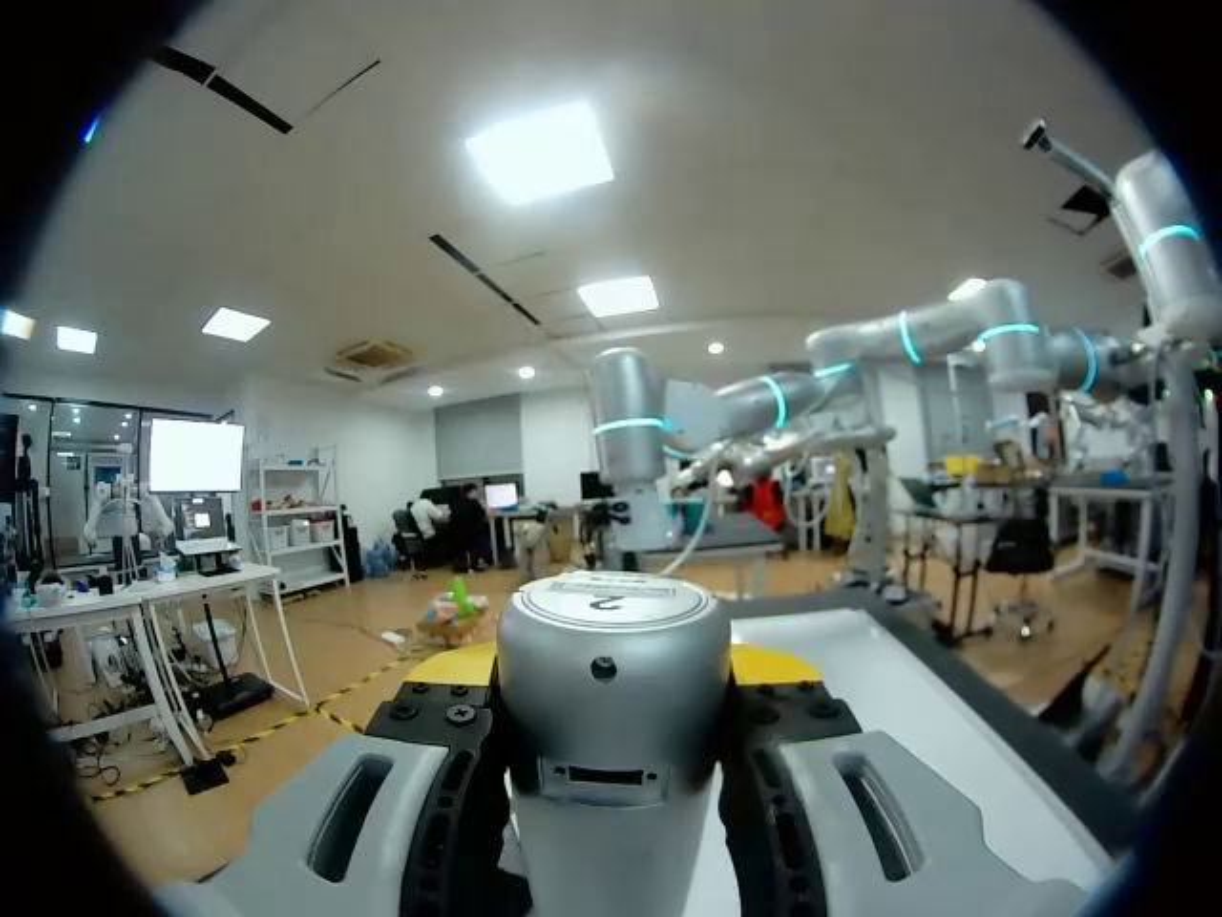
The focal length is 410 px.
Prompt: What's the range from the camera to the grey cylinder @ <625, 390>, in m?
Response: It's roughly 0.547 m from the lens.

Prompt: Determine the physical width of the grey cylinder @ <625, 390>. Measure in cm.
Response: 9.3 cm wide.

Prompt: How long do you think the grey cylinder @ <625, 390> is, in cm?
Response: That's around 19.1 cm.

